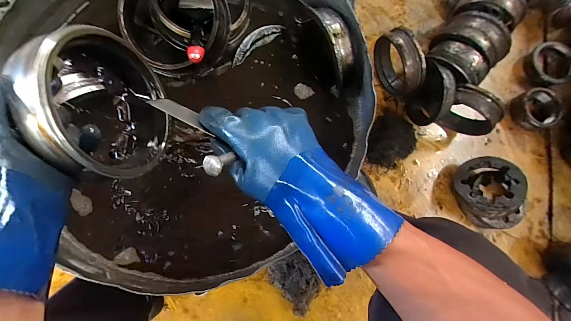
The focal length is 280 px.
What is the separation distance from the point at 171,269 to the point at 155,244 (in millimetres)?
46

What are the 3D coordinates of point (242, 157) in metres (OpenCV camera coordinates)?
(-0.040, -0.003, 0.263)

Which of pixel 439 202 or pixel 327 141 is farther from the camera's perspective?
pixel 439 202

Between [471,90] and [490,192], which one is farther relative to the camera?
[490,192]

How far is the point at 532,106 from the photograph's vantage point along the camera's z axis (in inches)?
34.31

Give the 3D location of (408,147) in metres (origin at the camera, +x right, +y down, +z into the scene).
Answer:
(0.355, -0.037, 0.809)

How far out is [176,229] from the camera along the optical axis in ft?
1.458

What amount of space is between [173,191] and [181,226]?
5.7 cm

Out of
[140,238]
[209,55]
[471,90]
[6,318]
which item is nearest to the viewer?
[6,318]

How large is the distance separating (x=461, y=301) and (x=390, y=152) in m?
0.618

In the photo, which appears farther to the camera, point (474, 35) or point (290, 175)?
point (474, 35)

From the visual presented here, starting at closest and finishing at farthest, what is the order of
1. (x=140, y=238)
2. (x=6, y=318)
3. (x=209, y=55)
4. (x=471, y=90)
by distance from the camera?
(x=6, y=318) < (x=140, y=238) < (x=209, y=55) < (x=471, y=90)

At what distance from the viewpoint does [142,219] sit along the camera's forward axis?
0.443 metres

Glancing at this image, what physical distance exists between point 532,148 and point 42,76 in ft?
3.928

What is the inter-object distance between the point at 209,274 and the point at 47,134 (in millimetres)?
285

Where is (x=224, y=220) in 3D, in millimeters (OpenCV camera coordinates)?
(-99, 96, 452)

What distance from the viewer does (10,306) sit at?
23.7 cm

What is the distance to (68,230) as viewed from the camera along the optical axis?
430mm

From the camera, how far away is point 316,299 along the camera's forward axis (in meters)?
0.763

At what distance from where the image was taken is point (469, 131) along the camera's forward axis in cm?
81.3

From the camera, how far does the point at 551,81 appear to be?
2.775 ft

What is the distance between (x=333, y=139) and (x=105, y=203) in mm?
386

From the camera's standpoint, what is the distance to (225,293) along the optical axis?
749mm
